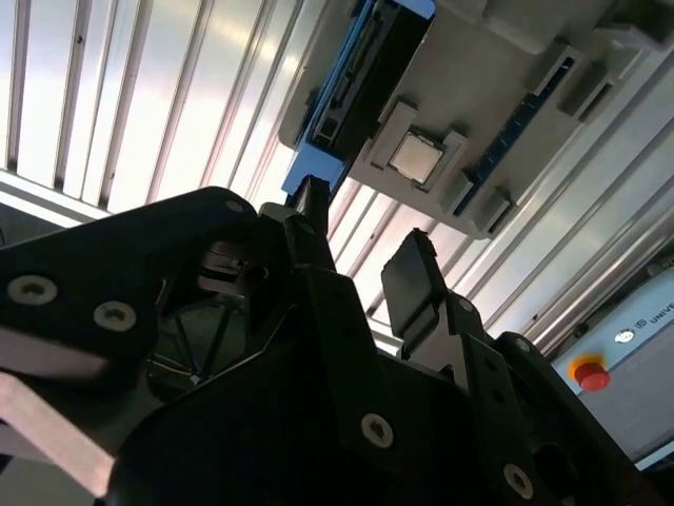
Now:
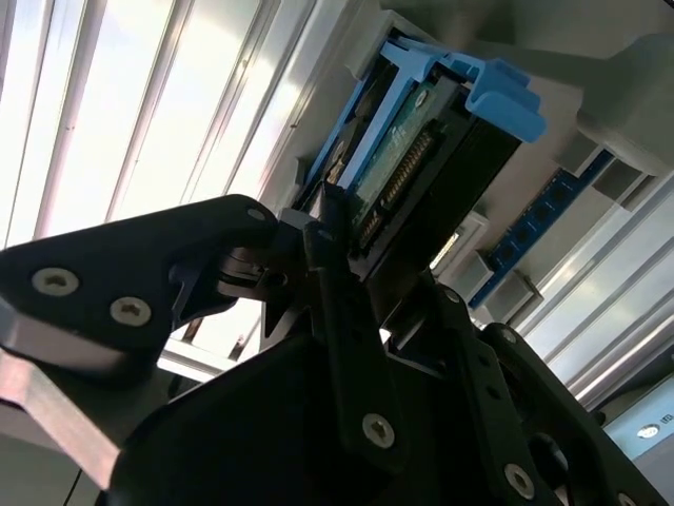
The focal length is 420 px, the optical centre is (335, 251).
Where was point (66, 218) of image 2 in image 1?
[130, 151]
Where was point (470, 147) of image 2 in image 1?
[391, 28]
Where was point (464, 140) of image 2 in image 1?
[387, 24]
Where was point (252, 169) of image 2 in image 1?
[273, 103]
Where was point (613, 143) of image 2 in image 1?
[501, 30]
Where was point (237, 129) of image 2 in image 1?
[260, 70]
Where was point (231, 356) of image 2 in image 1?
hidden
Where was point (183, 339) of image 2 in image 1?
hidden
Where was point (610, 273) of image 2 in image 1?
[584, 190]
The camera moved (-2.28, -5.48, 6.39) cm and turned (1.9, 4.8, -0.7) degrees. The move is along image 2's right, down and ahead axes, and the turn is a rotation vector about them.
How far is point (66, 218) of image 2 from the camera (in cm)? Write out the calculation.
Same point in image 1: (130, 151)
Lens distortion: small
Corrected for the turn = (130, 151) rotated by (-1.9, -4.8, 0.7) degrees = (87, 159)
Disparity in y = 159 − 218 = -59 px
Pixels from centre = 159 − 251 = -92 px
Depth = (focal length × move down − pixels from centre × move ahead) / disparity = (420 × (-5.48) − (-92) × 6.39) / (-59) = (-2301.6 − (-587.88)) / (-59) = -1713.72 / (-59) = 29.0 cm
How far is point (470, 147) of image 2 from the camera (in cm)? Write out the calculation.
Same point in image 1: (391, 28)
Lens distortion: small
Corrected for the turn = (391, 28) rotated by (-1.9, -4.8, 0.7) degrees = (357, 48)
Disparity in x = 357 − 470 = -113 px
Pixels from centre = 357 − 335 = 22 px
Depth = (focal length × move right − pixels from centre × move ahead) / disparity = (420 × (-2.28) − 22 × 6.39) / (-113) = (-957.6 − 140.58) / (-113) = -1098.18 / (-113) = 9.7 cm
